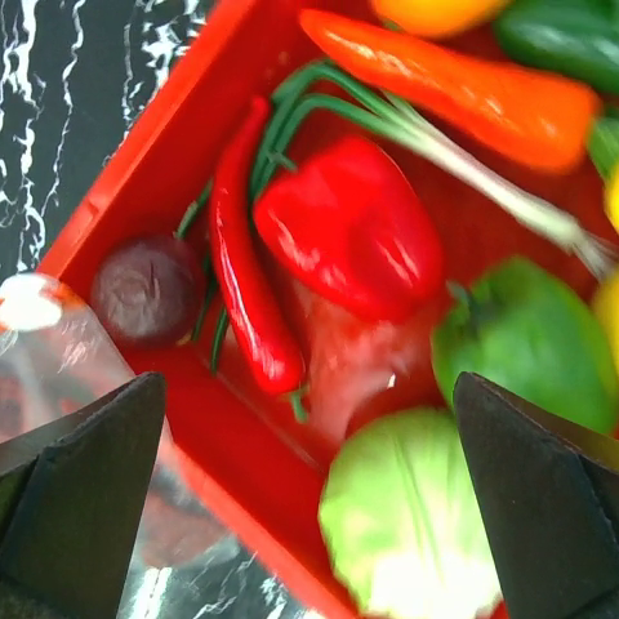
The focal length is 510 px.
Q1. Which direction and how far sideways to align the fingertips with the red pepper at (344,222), in cm?
A1. About 1.6 cm right, I think.

Q2. So how far away from us is the red pepper at (344,222) in this picture, in cm?
A2. Maybe 22.4 cm.

